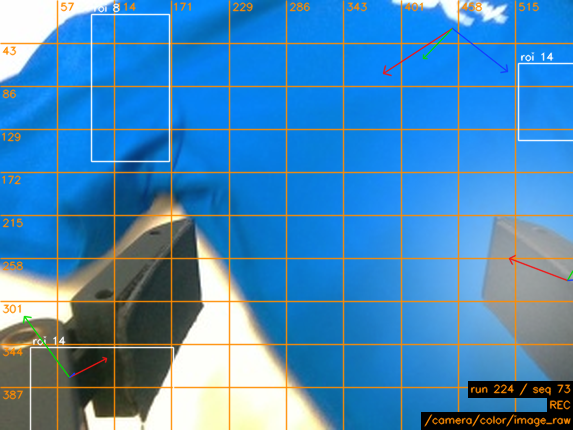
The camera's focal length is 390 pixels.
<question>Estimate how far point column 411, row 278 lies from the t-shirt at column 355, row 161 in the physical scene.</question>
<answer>60 mm</answer>
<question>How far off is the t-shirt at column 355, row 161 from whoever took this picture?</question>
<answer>179 mm</answer>
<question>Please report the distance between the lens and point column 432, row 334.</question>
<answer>136 mm</answer>
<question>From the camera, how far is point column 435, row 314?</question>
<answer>140 mm</answer>
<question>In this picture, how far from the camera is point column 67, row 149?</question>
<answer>174 mm</answer>
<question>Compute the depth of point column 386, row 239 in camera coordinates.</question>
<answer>157 mm</answer>
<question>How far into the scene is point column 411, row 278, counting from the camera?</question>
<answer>148 mm</answer>
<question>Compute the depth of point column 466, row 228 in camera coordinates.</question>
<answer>163 mm</answer>
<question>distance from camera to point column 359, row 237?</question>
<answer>157 mm</answer>
